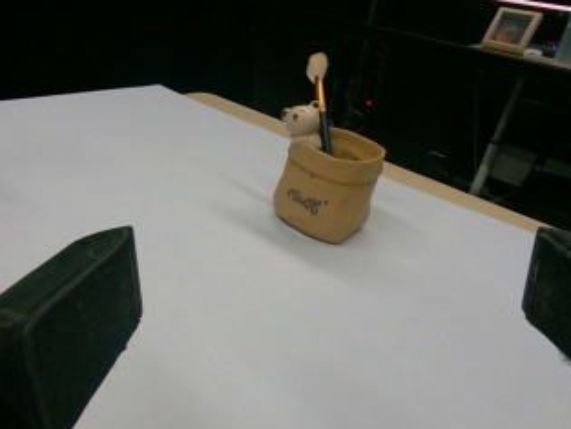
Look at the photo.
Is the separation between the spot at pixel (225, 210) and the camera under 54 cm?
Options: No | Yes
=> Yes
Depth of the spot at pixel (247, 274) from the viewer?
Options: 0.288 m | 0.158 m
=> 0.288 m
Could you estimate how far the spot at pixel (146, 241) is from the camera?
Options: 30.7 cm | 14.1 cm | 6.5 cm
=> 30.7 cm
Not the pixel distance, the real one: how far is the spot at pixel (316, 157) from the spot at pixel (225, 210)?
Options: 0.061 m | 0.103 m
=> 0.103 m
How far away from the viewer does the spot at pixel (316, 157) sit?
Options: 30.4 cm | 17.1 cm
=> 30.4 cm
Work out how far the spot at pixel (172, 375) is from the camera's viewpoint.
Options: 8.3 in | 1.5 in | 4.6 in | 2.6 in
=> 8.3 in
